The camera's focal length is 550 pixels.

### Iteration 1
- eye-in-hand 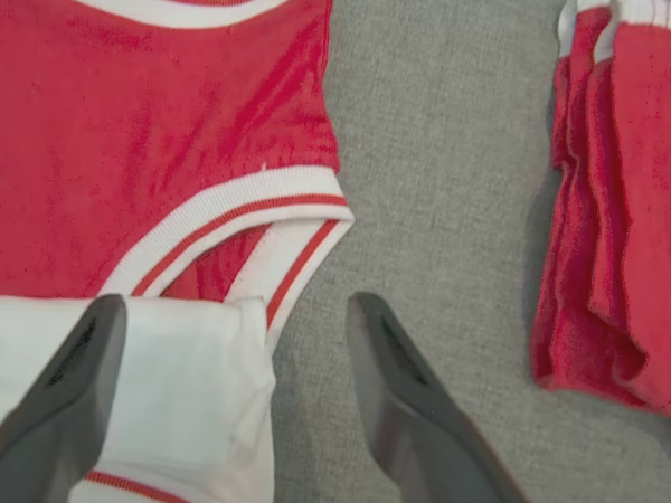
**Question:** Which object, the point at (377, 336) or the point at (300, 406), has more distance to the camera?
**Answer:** The point at (300, 406).

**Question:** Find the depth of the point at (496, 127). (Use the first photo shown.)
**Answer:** Approx. 21.7 centimetres.

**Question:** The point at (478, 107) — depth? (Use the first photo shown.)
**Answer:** Approx. 21.8 centimetres.


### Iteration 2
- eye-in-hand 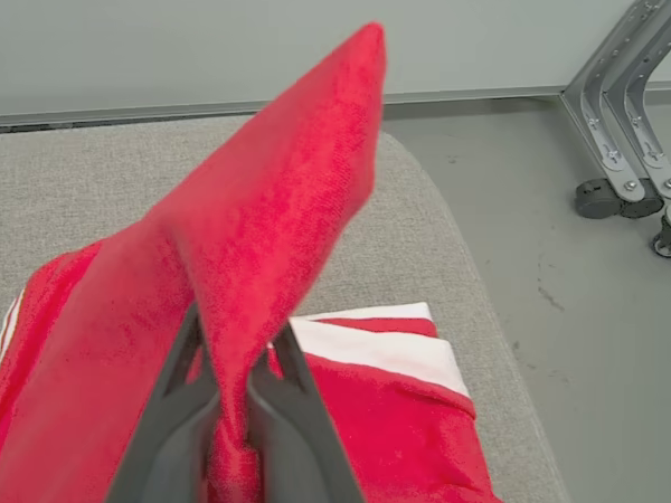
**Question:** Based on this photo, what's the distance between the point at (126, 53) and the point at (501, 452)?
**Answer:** Approx. 56.8 centimetres.

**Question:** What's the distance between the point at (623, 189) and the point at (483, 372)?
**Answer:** Approx. 66.5 centimetres.

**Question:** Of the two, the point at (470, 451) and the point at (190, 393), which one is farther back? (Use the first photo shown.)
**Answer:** The point at (190, 393).

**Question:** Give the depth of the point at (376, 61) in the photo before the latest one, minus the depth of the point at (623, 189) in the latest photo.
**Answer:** -63.8 centimetres.

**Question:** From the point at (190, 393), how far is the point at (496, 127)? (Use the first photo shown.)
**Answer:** Approx. 14.7 centimetres.

